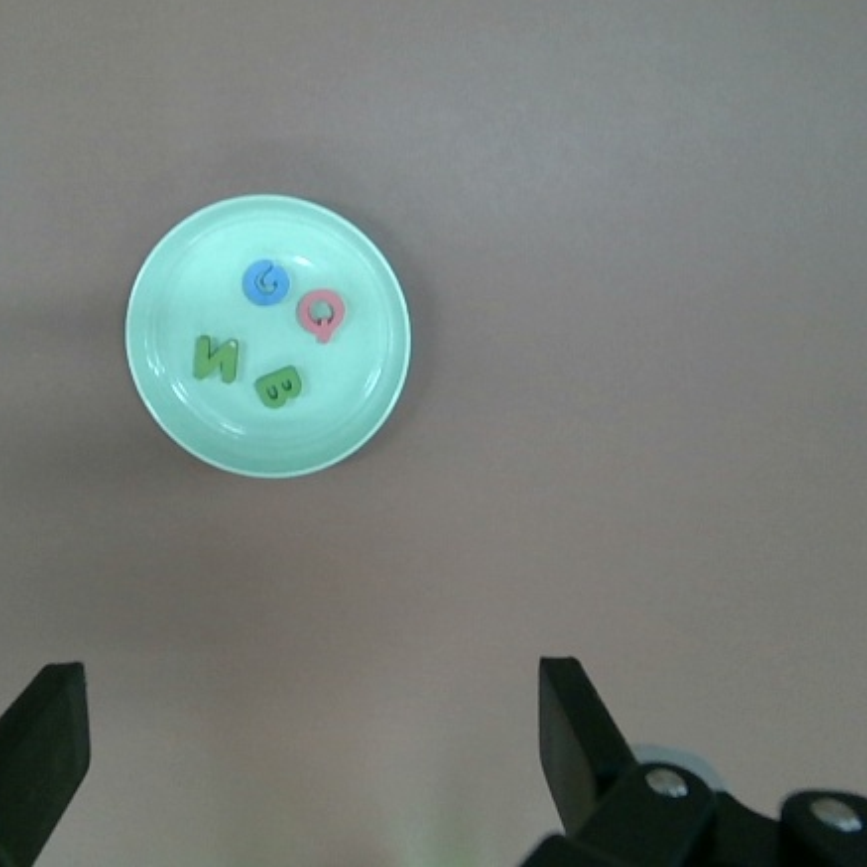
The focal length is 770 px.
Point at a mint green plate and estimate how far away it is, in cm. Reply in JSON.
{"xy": [268, 381], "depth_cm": 55.7}
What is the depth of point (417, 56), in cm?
51.5
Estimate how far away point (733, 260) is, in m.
0.542
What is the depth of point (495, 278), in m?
0.548
